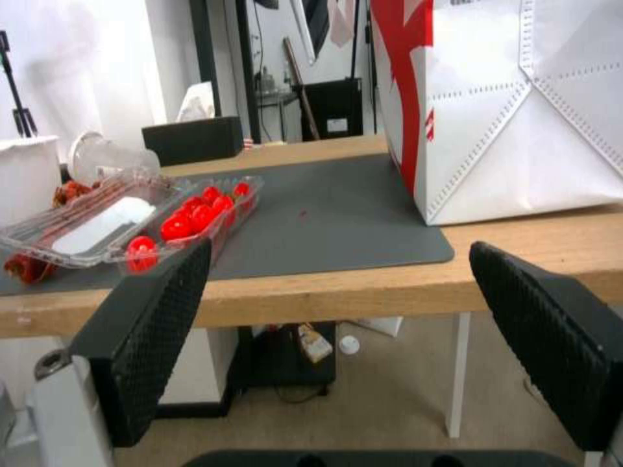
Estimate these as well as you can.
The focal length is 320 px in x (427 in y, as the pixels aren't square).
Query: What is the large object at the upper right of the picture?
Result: It is a white bag with a red design on its side.
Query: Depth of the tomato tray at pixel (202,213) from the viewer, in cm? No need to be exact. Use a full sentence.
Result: From the lens, the tomato tray at pixel (202,213) is about 34 cm away.
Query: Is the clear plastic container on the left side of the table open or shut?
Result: It is open, with its lid folded back.
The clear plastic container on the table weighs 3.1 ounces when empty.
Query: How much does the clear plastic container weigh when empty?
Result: 3.1 ounces
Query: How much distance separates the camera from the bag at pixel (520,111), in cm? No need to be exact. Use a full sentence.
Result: The scene depth at the bag at pixel (520,111) is 28 cm.
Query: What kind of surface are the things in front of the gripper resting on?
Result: A wooden table with a dark grey mat
